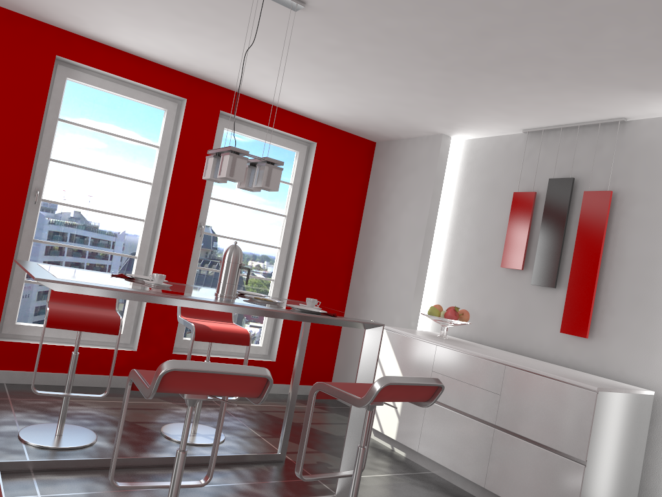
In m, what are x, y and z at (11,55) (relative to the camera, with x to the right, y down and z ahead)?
(-2.24, -1.35, 4.02)

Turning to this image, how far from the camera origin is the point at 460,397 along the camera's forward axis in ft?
12.4

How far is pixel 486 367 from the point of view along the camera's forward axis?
12.0ft

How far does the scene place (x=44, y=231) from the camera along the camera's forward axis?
4327mm

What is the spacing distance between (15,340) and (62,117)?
5.56 feet

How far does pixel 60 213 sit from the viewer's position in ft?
14.4

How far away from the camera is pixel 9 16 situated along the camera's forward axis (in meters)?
4.00

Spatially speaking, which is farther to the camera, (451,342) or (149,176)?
(149,176)

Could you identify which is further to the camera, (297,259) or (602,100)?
(297,259)

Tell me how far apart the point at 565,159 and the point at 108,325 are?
3.34m

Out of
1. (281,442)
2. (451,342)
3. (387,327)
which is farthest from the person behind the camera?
(387,327)

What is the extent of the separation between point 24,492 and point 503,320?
10.9 feet

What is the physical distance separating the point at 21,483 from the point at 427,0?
2974 millimetres

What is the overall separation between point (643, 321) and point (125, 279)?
3071 millimetres

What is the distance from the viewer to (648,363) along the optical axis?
138 inches

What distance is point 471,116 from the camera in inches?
174

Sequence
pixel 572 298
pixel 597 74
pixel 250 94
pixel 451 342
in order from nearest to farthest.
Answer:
pixel 597 74 < pixel 572 298 < pixel 451 342 < pixel 250 94

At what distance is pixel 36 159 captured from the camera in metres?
4.27

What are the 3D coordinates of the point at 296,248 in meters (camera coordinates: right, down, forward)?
(-0.33, 0.00, 5.42)

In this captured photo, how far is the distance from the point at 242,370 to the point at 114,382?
3.06 m

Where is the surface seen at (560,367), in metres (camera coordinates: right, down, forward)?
(1.50, 0.78, 3.76)

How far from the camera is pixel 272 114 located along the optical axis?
17.0 ft
